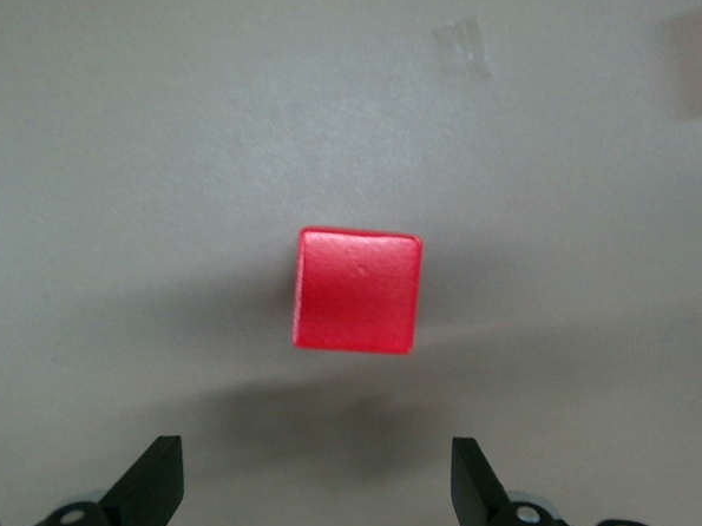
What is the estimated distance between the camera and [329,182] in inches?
8.84

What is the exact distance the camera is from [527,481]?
24.6cm

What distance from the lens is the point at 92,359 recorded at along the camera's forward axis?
0.225 m

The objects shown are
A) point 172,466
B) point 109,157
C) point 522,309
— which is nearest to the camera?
point 172,466

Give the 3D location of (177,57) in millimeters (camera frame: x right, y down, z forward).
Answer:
(-81, -96, 214)

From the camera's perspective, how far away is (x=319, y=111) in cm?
22.1

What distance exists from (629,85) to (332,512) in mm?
268

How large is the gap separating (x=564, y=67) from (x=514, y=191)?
64mm

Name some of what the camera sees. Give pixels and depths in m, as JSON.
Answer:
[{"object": "red block", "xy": [356, 291], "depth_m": 0.182}]

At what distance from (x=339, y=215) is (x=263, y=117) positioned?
2.32 inches

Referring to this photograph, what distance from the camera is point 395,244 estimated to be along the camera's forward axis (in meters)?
0.183

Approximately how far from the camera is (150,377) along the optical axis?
0.228m

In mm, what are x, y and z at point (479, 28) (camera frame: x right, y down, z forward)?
(62, -113, 222)

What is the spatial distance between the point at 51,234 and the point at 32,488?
5.22 inches

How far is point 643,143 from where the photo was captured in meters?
0.233

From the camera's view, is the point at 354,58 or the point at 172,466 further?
the point at 354,58

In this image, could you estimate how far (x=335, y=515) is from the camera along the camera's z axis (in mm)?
241
